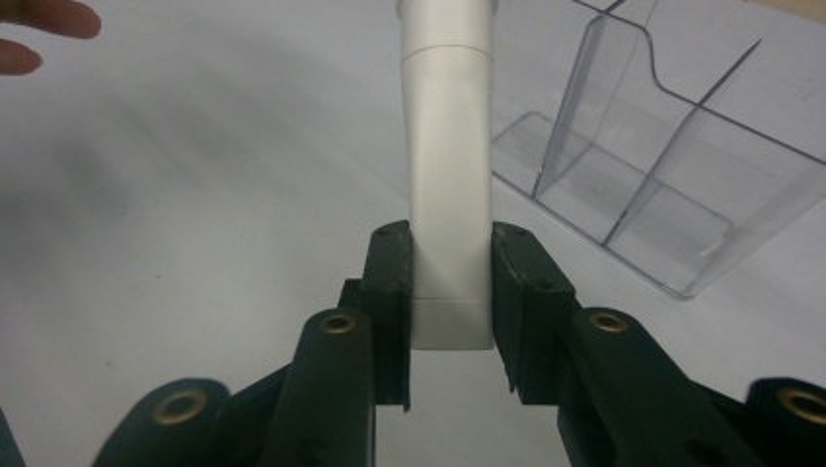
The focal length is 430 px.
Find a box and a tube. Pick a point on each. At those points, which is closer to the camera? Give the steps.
Box: at (661, 176), depth ≈ 15.4 cm
Tube: at (449, 176), depth ≈ 9.0 cm
Compare the depths: 9.0 < 15.4
Closer to the camera: tube
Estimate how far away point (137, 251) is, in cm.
21.0
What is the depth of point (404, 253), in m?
0.085
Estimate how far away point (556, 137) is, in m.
0.182
